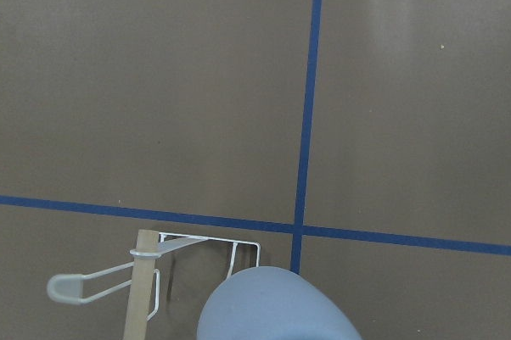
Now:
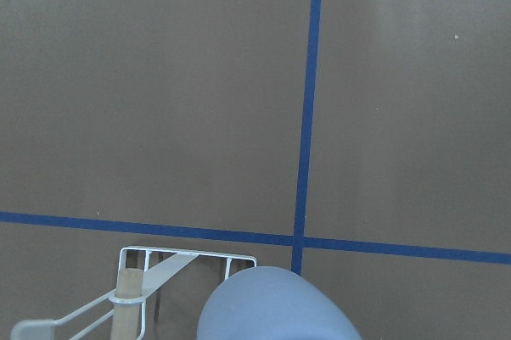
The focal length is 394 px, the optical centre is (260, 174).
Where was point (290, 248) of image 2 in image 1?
[291, 235]
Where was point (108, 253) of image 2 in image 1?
[128, 238]
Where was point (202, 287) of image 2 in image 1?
[210, 269]
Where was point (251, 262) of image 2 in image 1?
[255, 247]
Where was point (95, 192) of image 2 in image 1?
[117, 183]
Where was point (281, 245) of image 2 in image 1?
[282, 232]
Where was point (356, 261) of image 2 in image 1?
[351, 248]
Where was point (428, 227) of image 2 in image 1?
[417, 218]
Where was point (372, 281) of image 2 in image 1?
[365, 266]
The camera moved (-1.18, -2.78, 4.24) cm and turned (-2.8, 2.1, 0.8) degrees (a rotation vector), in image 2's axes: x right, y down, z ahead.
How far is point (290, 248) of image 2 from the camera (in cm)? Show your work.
Match in image 1: (291, 235)
Lens distortion: small
Corrected for the turn = (291, 235) rotated by (2.8, -2.1, -0.8) degrees = (277, 215)
Parallax in y = 215 - 248 = -33 px
Pixels from centre = 215 - 174 = 41 px
Depth = (focal length × move down - pixels from centre × move ahead) / parallax = (394 × (-2.78) - 41 × 4.24) / (-33) = (-1095.32 - 173.84) / (-33) = -1269.16 / (-33) = 38.5 cm
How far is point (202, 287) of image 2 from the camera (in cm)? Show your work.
Match in image 1: (210, 269)
Lens distortion: small
Corrected for the turn = (210, 269) rotated by (2.8, -2.1, -0.8) degrees = (197, 250)
Parallax in y = 250 - 287 = -37 px
Pixels from centre = 250 - 174 = 76 px
Depth = (focal length × move down - pixels from centre × move ahead) / parallax = (394 × (-2.78) - 76 × 4.24) / (-37) = (-1095.32 - 322.24) / (-37) = -1417.56 / (-37) = 38.3 cm
